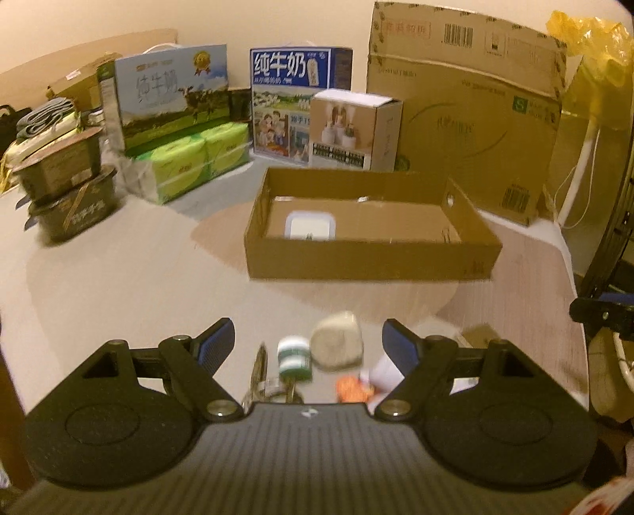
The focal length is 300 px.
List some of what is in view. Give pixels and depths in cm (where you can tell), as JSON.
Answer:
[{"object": "white product box", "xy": [353, 131], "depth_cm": 47.3}, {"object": "large cardboard box", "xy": [464, 111], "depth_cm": 45.4}, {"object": "small green-and-white jar", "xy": [294, 357], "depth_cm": 25.2}, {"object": "shallow cardboard tray", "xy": [369, 258], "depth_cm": 34.2}, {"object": "metal ring", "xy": [271, 388]}]

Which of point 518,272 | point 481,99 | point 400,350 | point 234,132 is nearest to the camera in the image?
point 400,350

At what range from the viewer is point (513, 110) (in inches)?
15.61

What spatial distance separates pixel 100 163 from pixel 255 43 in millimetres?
1177

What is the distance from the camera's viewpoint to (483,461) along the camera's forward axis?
0.124 feet

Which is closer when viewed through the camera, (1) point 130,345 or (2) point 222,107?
(1) point 130,345

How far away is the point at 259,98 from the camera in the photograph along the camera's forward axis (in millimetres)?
631

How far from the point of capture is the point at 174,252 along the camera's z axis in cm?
40.7

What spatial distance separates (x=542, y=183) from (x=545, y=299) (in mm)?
244

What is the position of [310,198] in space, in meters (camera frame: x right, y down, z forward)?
(0.001, -0.095, 0.529)

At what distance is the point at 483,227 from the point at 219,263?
1.254 feet

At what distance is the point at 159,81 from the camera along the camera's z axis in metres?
0.447

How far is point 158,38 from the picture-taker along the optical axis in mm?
1275

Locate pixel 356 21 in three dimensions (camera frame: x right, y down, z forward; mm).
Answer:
(198, -959, 954)

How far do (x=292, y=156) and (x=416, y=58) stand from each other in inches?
14.24

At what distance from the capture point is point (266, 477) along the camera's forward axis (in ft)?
0.132

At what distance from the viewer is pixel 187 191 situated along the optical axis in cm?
55.7

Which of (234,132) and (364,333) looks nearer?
(364,333)
